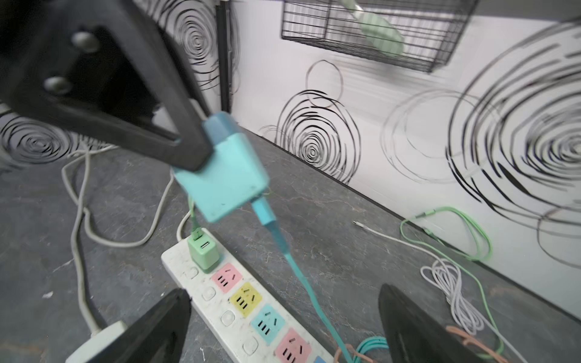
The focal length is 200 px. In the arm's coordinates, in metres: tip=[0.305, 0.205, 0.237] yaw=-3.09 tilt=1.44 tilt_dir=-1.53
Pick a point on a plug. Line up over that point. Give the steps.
Plug: pixel (226, 176)
Spot straight below the gripper: below the picture
Gap right in the picture ≈ -0.034 m
Gap up in the picture ≈ 0.041 m
Picture right, in the arm's axes = (cos(yaw), sin(yaw)) = (cos(-3.09), sin(-3.09)) = (-0.999, -0.052)
Picture up, in the arm's axes = (-sin(yaw), cos(yaw)) = (0.052, -0.999)
Move = gap right × picture right + gap up × picture up = -0.034 × (-0.999, -0.052) + 0.041 × (0.052, -0.999) = (0.036, -0.039) m
Target = tip + move = (0.305, 0.205) + (0.036, -0.039) = (0.341, 0.166) m
Distance to move = √(0.036² + (-0.039)²) = 0.053 m
Lined up to begin with (within 0.02 m)? 0.053 ≥ 0.02, so no
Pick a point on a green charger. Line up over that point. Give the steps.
Green charger: pixel (203, 251)
Spot straight below the gripper: below the picture
Gap right in the picture ≈ -0.088 m
Gap up in the picture ≈ 0.130 m
Picture right, in the arm's axes = (cos(yaw), sin(yaw)) = (cos(-3.09), sin(-3.09)) = (-0.999, -0.052)
Picture up, in the arm's axes = (-sin(yaw), cos(yaw)) = (0.052, -0.999)
Move = gap right × picture right + gap up × picture up = -0.088 × (-0.999, -0.052) + 0.130 × (0.052, -0.999) = (0.095, -0.125) m
Target = tip + move = (0.305, 0.205) + (0.095, -0.125) = (0.400, 0.080) m
Distance to move = √(0.095² + (-0.125)²) = 0.157 m
Lined up to begin with (within 0.02 m)? 0.157 ≥ 0.02, so no
